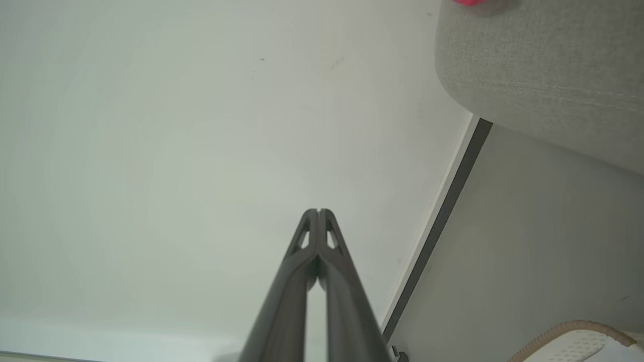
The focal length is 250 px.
For this image, determine the depth of point x=233, y=85. Give it in mm. Return JSON.
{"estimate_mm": 553}
How far back from the lens is the seat at x=543, y=76 (mm)? Return JSON.
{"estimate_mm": 181}
Which sits further from the lens, point x=534, y=87 or point x=252, y=37? Return JSON.
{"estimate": "point x=252, y=37"}
distance from camera to point x=458, y=197 (mm)? Return JSON.
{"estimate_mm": 736}
